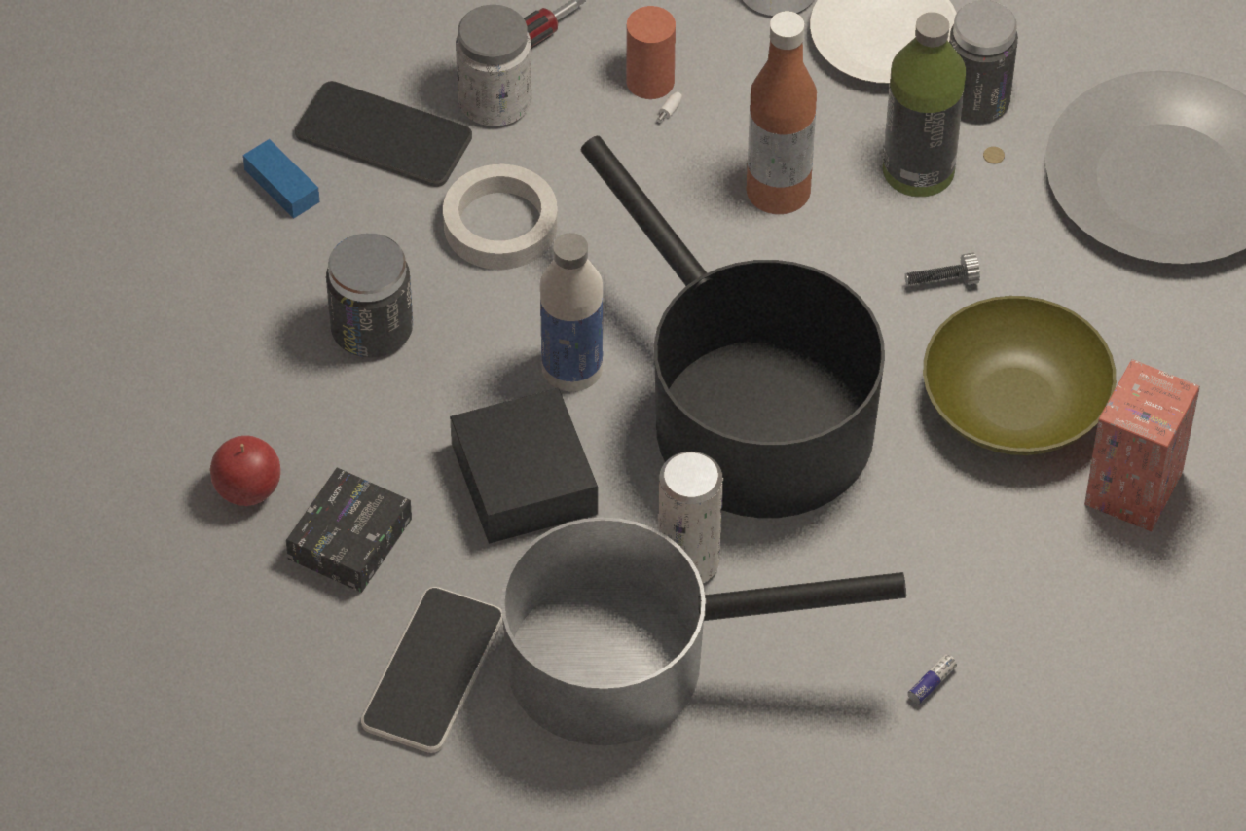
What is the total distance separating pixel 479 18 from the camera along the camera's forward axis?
3.721 m

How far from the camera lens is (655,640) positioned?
3.443m

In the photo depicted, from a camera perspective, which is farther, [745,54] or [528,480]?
[745,54]

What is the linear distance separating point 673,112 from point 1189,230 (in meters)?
0.493

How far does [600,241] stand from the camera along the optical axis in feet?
12.142

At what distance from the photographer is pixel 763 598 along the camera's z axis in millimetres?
3350

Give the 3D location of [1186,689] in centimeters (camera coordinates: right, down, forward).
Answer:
(47.7, 23.2, 342.0)

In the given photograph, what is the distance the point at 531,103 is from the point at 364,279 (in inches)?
13.10

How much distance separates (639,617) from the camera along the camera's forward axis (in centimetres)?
345.7

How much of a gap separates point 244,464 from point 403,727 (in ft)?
0.919

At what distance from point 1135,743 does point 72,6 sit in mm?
1262

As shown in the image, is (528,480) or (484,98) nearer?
(528,480)

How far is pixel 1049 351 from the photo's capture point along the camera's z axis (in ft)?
11.860

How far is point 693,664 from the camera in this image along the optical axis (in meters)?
3.370

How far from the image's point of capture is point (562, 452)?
3.510 metres

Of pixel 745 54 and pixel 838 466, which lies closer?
pixel 838 466

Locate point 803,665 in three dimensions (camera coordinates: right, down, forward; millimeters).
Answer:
(154, 213, 3434)
